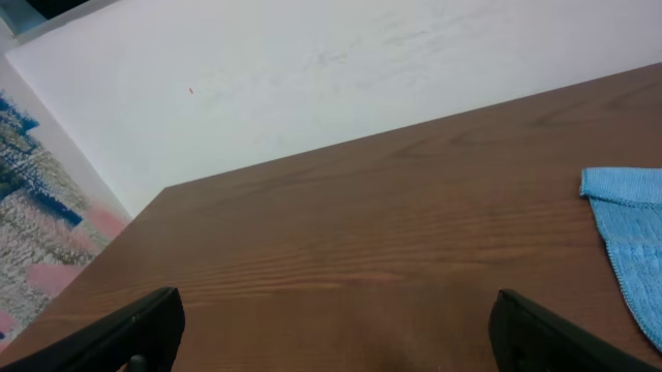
What's the distance between the gripper's fingertips and the blue cloth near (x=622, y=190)? Round it.
Answer: ~14 inches
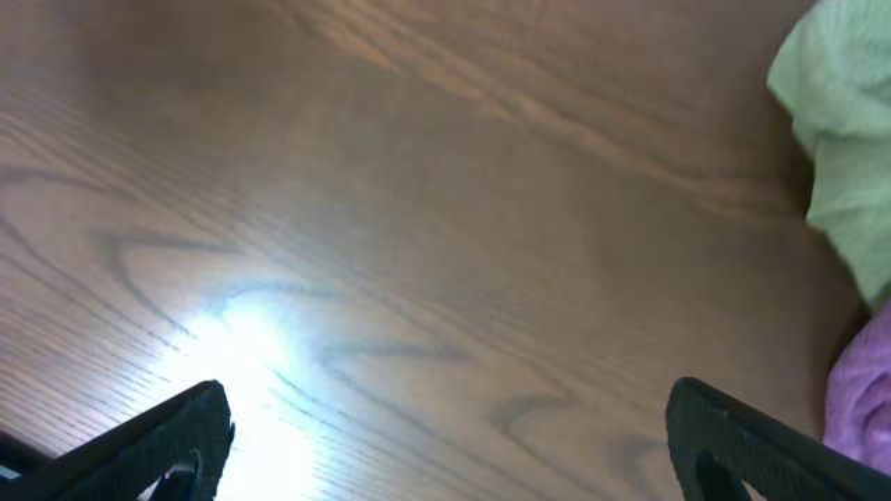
What's the distance between the gripper's fingertips and the green cloth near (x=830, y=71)? Round it.
Answer: ~15 inches
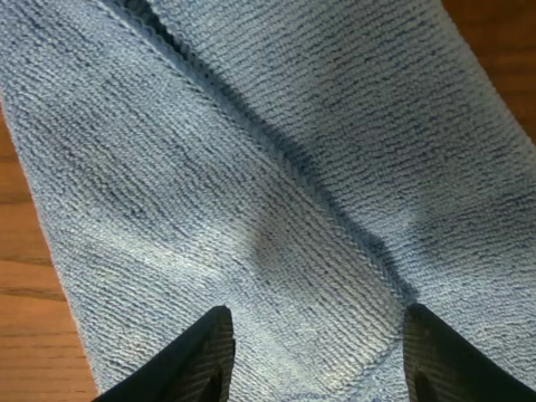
What's the distance between the gripper's fingertips and the blue cloth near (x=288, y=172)? Round it.
Answer: ~2 inches
